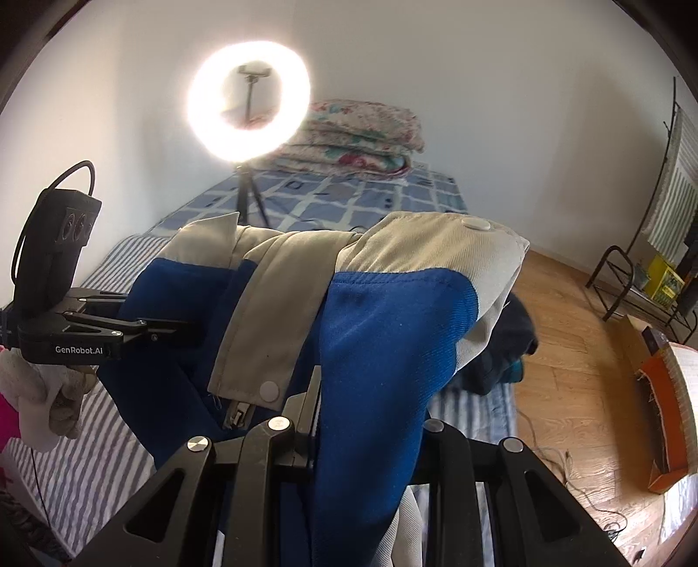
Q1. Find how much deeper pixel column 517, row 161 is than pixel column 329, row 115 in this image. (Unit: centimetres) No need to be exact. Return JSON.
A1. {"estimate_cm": 35}

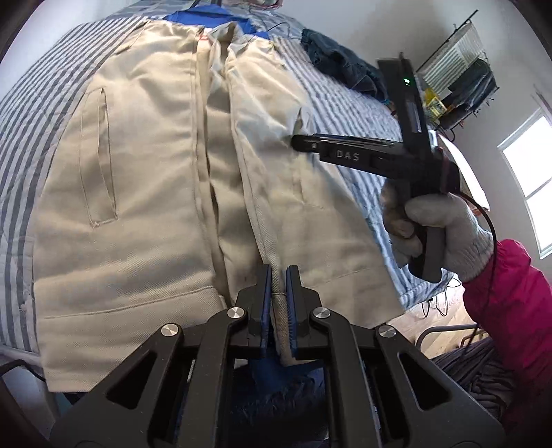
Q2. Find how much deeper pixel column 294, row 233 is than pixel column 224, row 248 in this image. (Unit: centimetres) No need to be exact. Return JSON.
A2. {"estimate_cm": 3}

